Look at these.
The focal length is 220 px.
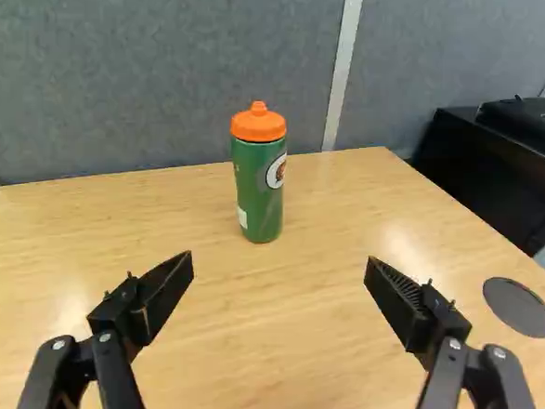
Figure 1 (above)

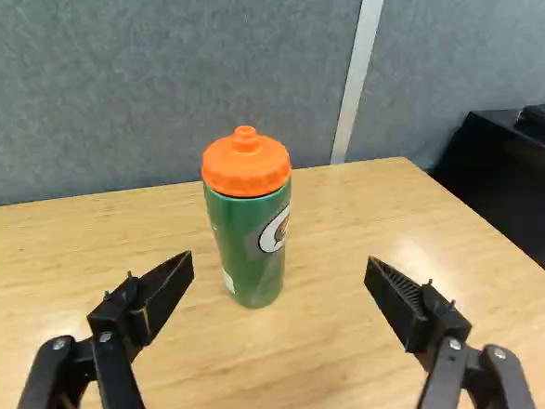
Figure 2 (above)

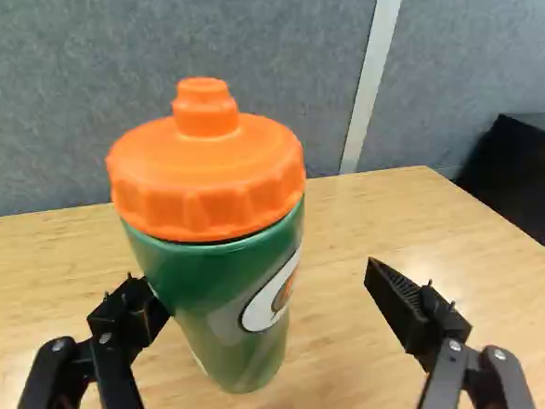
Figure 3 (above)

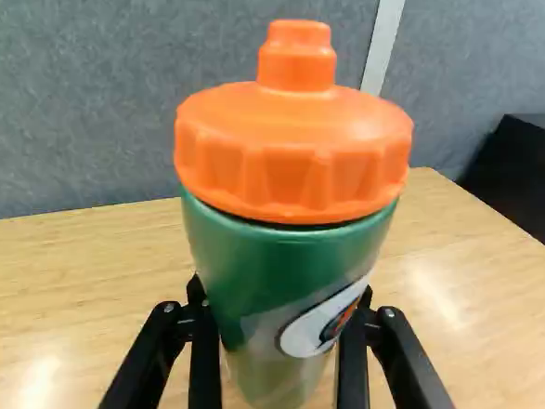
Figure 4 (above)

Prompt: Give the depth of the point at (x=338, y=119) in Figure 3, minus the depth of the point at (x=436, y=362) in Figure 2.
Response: 12.2 inches.

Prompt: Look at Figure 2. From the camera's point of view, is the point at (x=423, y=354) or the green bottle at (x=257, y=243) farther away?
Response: The green bottle at (x=257, y=243).

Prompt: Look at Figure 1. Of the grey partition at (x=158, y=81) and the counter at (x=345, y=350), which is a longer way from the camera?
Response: The grey partition.

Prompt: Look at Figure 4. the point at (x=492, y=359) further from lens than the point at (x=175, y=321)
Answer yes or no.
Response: Yes.

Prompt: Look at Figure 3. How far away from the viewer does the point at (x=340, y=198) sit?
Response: 14.9 inches.

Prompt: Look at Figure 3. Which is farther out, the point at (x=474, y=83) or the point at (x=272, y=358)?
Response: The point at (x=474, y=83).

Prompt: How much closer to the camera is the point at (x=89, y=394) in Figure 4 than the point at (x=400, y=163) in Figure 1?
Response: 17.0 inches.

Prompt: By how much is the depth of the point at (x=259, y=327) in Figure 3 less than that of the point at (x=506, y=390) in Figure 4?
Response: 2.4 inches.

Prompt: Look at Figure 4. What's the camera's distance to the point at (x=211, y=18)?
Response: 10.7 inches.

